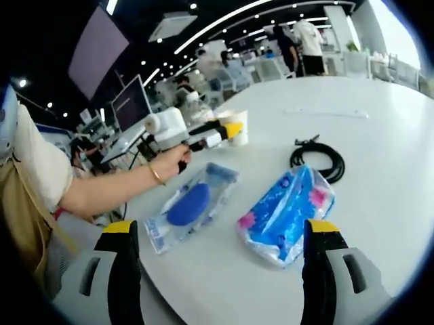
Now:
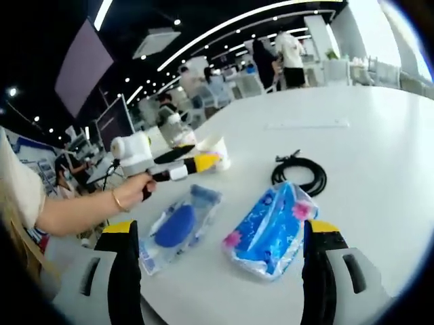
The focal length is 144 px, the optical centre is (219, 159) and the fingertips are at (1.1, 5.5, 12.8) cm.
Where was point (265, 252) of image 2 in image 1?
[279, 237]
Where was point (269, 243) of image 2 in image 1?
[284, 227]
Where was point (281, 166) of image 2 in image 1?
[299, 150]
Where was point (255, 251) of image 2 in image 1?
[270, 234]
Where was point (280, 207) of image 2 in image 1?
[297, 191]
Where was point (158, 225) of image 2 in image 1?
[171, 203]
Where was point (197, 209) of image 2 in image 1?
[212, 188]
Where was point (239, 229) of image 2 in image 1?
[254, 210]
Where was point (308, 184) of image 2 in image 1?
[327, 170]
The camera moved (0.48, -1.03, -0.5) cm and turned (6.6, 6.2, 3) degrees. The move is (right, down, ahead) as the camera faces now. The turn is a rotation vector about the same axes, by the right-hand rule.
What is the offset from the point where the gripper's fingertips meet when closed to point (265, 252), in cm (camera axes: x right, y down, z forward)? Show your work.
Same point in image 1: (279, 237)
Lens distortion: too large to triangulate
Estimated depth ≈ 14.6 cm
Right of the camera ≈ 5.7 cm
Down from the camera ≈ 11.7 cm
From the fingertips = (right, down, depth) - fingertips = (5.7, 11.7, 14.6) - (1.1, 5.5, 12.8) = (4.6, 6.2, 1.8) cm
Between the fingers? no
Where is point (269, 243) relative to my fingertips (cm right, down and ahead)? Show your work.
Same point in image 1: (284, 227)
Lens distortion: too large to triangulate
Estimated depth ≈ 15.6 cm
Right of the camera ≈ 6.5 cm
Down from the camera ≈ 10.8 cm
From the fingertips = (right, down, depth) - fingertips = (6.5, 10.8, 15.6) - (1.1, 5.5, 12.8) = (5.4, 5.3, 2.8) cm
Between the fingers? no
